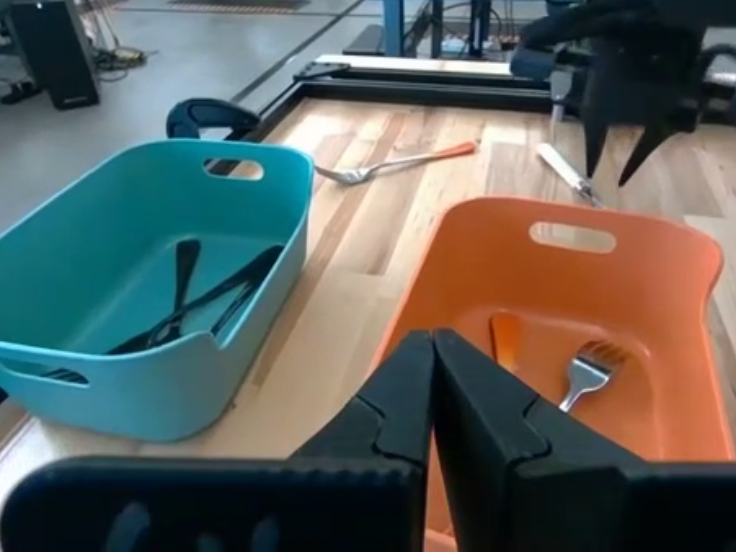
fingertips → the orange bin at (599, 275) - 23.1 cm.
